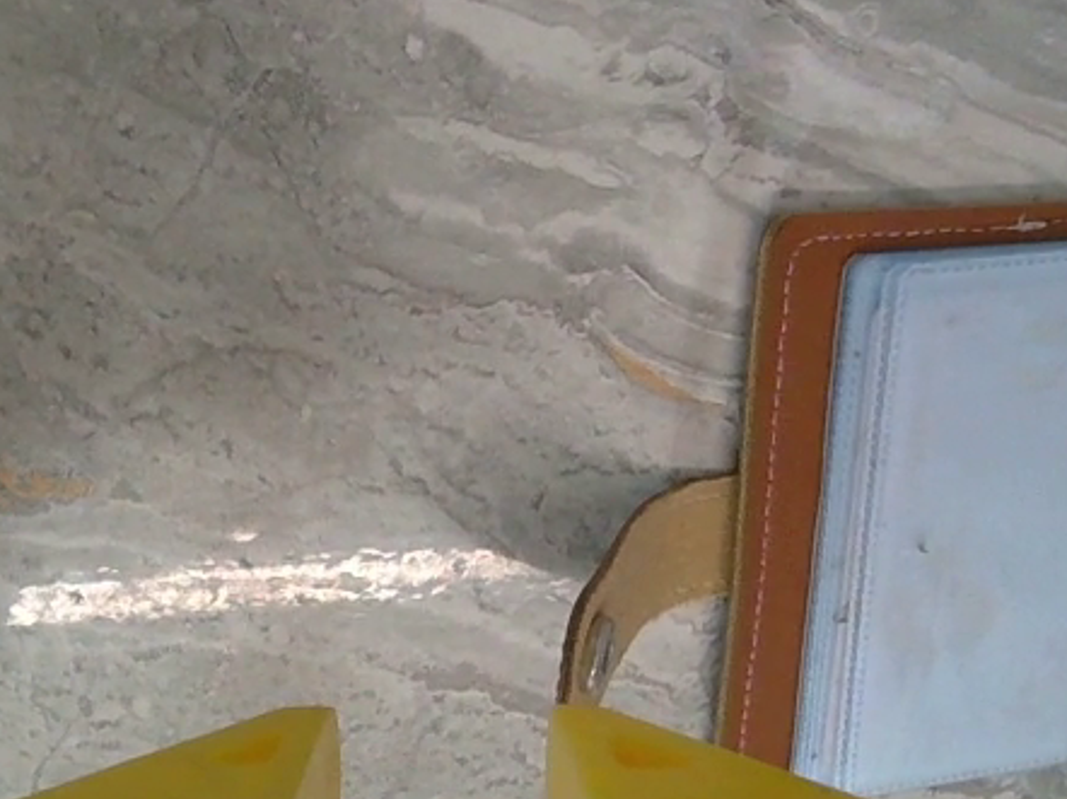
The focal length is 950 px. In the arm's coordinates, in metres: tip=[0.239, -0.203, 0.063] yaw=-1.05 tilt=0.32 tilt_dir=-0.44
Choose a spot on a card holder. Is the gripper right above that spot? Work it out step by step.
Card holder: pixel (1000, 522)
Going straight down, the gripper lands at: (352, 551)
Gap right in the picture: about 0.106 m
Gap up in the picture: about -0.003 m
Picture right, in the arm's axes = (cos(yaw), sin(yaw)) = (cos(-1.05), sin(-1.05)) = (0.498, -0.867)
Picture up, in the arm's axes = (-sin(yaw), cos(yaw)) = (0.867, 0.498)
Move = gap right * picture right + gap up * picture up = 0.106 * (0.498, -0.867) + (-0.003) * (0.867, 0.498) = (0.050, -0.093) m
Target = tip + move = (0.239, -0.203) + (0.050, -0.093) = (0.289, -0.296) m
Length of the move = sqrt(0.050^2 + (-0.093)^2) = 0.106 m
Lined up (within 0.02 m)? 0.106 >= 0.02, so no
